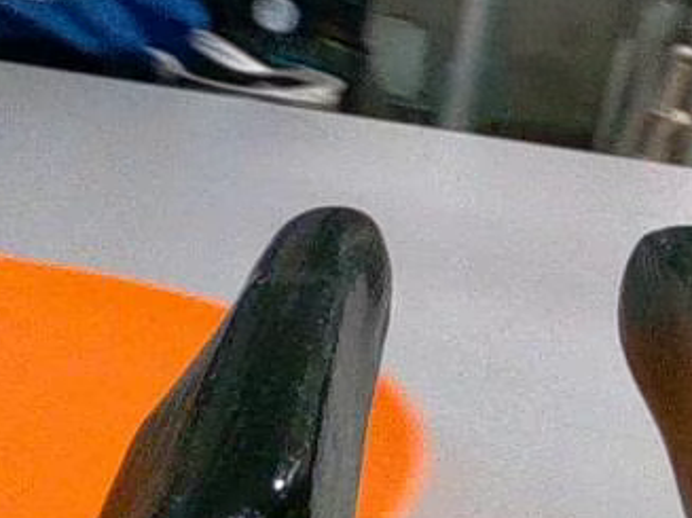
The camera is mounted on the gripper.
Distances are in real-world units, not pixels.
Prompt: how far away is the point at (151, 53) from the point at (267, 94)
Roughly is fine. Reply in plain English.
Response: The distance is about 0.12 metres.

Prompt: Need depth of the point at (335, 265) from the camera. Roughly is fine. Reply in plain English.
Response: 0.09 metres.

Prompt: From this vantage point, how far off is the point at (252, 43)? Roughly is fine. Reply in plain English.
Response: It's roughly 1.07 metres from the lens.

